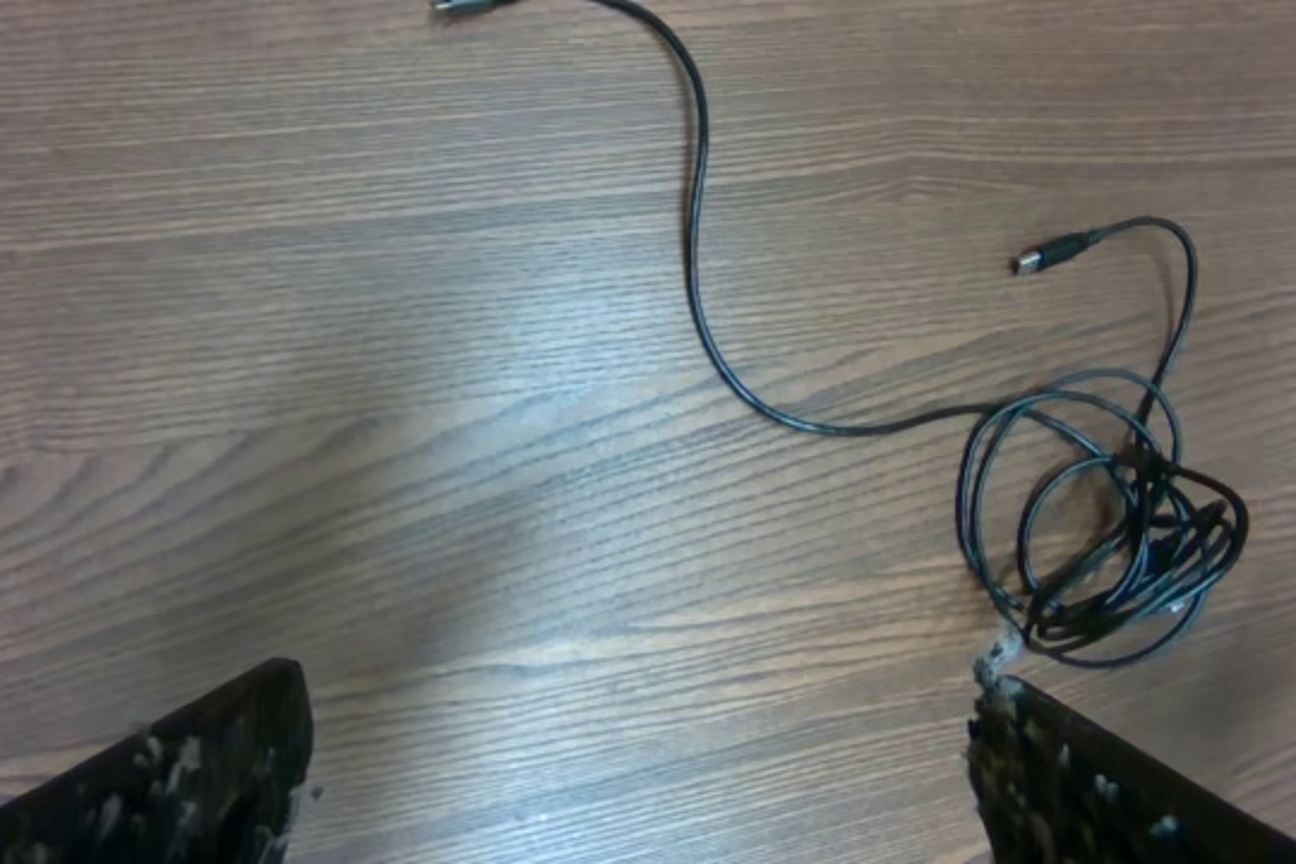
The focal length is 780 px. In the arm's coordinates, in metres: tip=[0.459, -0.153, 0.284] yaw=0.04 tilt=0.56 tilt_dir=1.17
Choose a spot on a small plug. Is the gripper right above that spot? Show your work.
Small plug: at (1059, 250)
Going straight down, the gripper lands at: (493, 528)
Error right in the picture ≈ 0.316 m
Error up in the picture ≈ 0.158 m
Picture right, in the arm's axes = (cos(yaw), sin(yaw)) = (cos(0.04), sin(0.04)) = (0.999, 0.040)
Picture up, in the arm's axes = (-sin(yaw), cos(yaw)) = (-0.040, 0.999)
Move = error right × picture right + error up × picture up = 0.316 × (0.999, 0.040) + 0.158 × (-0.040, 0.999) = (0.309, 0.170) m
Goal = tip + move = (0.459, -0.153) + (0.309, 0.170) = (0.768, 0.017) m
Distance to move = √(0.309² + 0.170²) = 0.353 m
Lined up (within 0.02 m)? 0.353 ≥ 0.02, so no
